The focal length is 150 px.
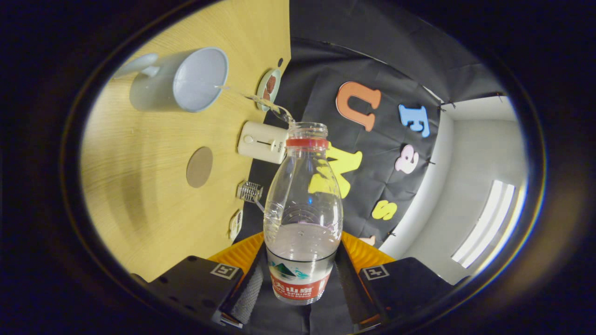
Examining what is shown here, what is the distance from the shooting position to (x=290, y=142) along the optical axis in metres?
0.106

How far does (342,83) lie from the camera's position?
73.8 cm

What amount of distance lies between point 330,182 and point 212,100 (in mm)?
149

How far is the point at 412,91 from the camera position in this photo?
76.3 cm

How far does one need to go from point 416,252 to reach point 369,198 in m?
1.410

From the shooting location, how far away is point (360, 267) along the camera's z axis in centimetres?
7.4

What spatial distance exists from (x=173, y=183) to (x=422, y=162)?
152.4 cm

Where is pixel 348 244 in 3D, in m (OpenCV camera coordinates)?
(0.037, 0.065, 0.106)

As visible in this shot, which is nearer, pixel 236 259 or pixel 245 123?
pixel 236 259

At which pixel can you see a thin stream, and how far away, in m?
(253, 98), 0.428 m

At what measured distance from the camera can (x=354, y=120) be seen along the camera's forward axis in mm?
833

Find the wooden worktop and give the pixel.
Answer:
(139, 186)

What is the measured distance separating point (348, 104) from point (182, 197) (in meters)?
0.920

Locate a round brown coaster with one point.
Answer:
[199,166]

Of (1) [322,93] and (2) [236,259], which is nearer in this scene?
(2) [236,259]

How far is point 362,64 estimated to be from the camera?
675mm

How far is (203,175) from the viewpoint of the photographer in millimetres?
294

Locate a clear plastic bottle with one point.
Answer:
[302,209]

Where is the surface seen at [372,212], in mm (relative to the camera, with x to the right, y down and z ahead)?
(566, 367, 1103)

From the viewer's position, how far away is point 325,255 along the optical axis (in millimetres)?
95

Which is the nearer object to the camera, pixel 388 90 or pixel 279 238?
pixel 279 238

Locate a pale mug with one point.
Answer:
(179, 80)
